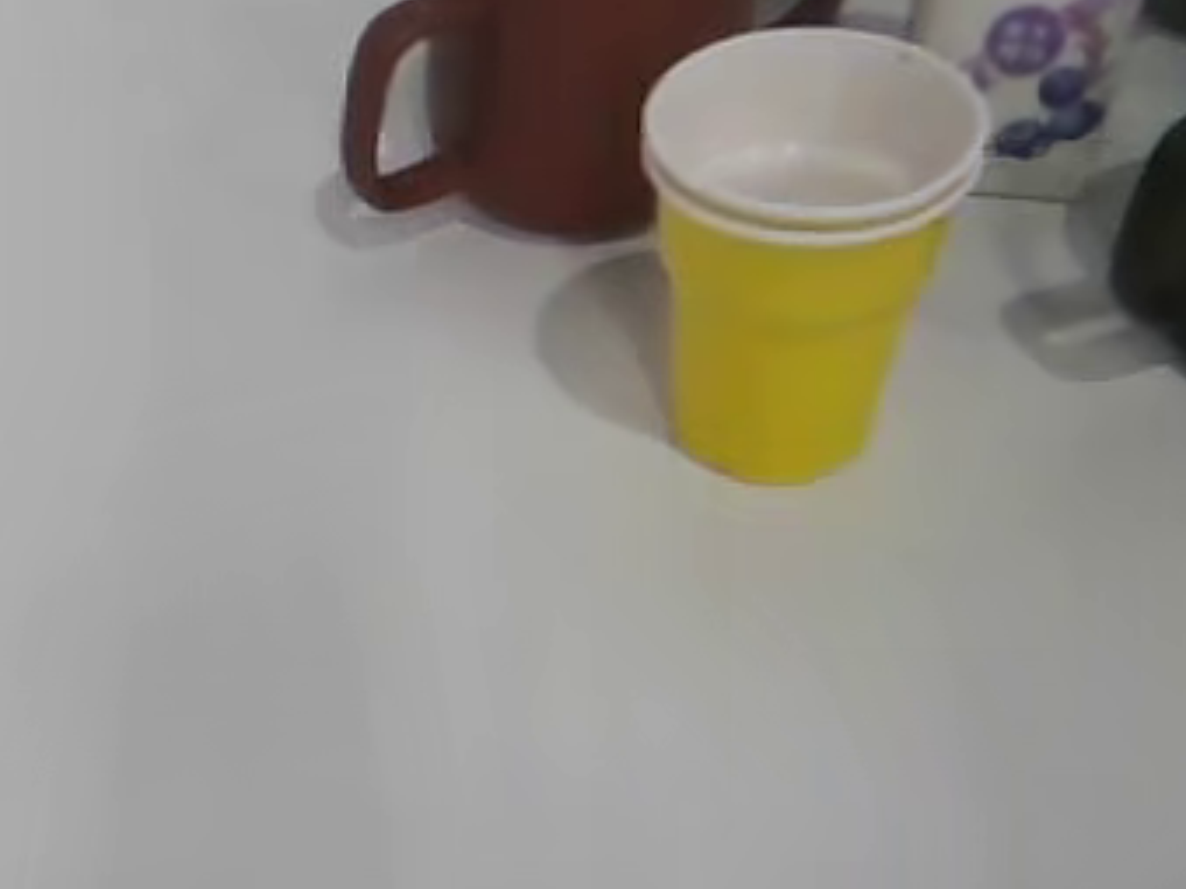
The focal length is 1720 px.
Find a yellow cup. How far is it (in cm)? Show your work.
Location: (806, 253)
Edge pixels: (815, 29), (815, 477)
Size in the image = 477 − 29 = 448 px
Physical size ≈ 10.1 cm
Depth = focal length × physical size ÷ size in the image = 1720 × 10.1 ÷ 448 = 38.8 cm
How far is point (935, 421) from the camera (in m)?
0.424
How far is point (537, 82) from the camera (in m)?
0.451
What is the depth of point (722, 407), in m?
0.403
